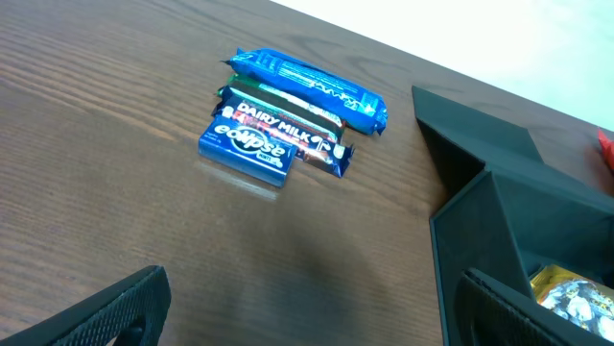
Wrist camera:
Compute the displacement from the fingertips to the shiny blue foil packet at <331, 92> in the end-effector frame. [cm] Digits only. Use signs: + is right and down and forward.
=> (+2.3, -0.4, +25.8)
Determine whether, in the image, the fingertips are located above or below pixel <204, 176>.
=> below
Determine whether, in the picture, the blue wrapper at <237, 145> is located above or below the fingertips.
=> above
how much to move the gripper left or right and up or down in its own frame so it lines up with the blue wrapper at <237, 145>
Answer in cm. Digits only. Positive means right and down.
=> (-6.0, +2.3)
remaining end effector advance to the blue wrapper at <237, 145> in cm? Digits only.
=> 17.5
